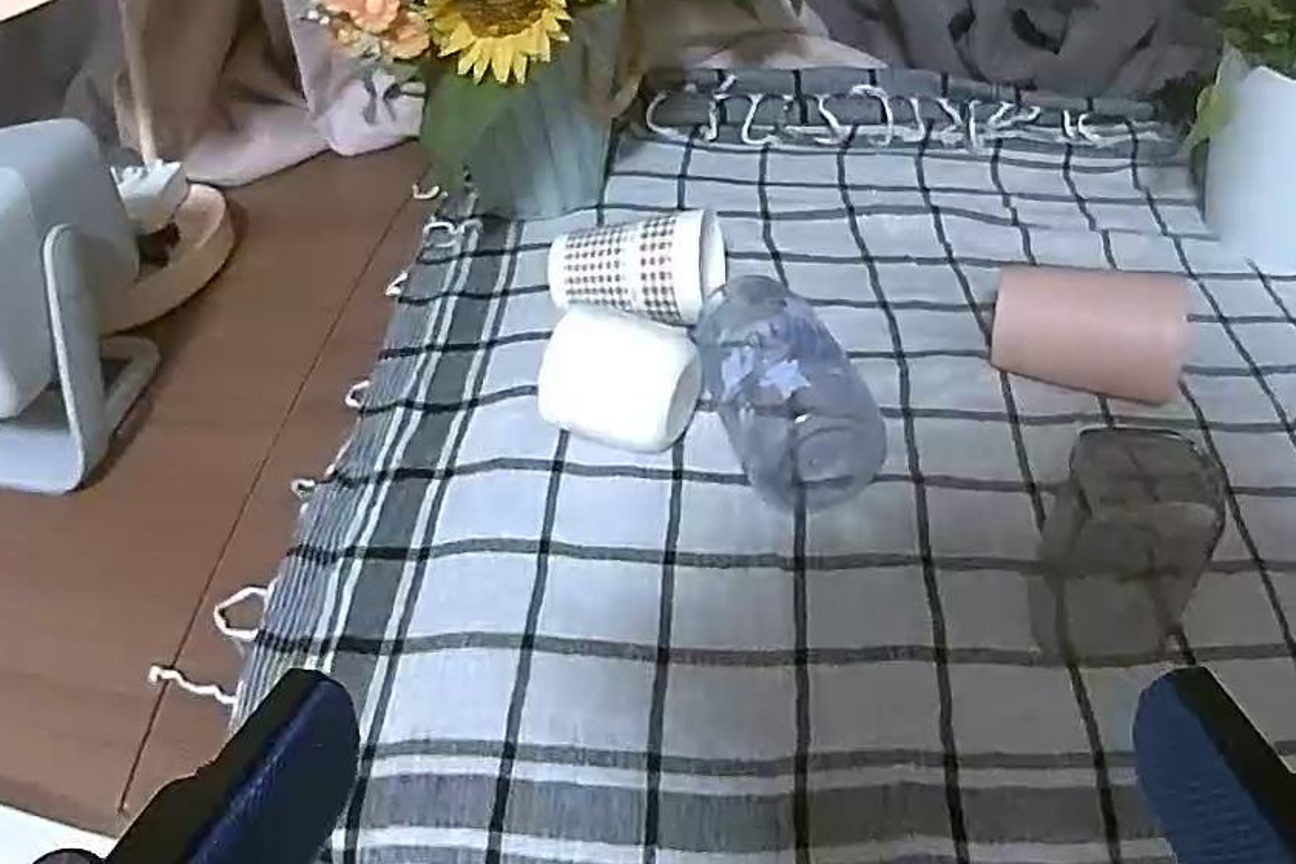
> In a frame centered on the pink cup at (1090, 337) with image x pointing right, is the x coordinate of the white cup at (619, 380) negative or positive?
A: positive
B: negative
B
> Which side of the pink cup at (1090, 337), left or right, should a spoon go if it must sit between the pink cup at (1090, 337) and the sunflower vase in the picture?
A: right
B: left
B
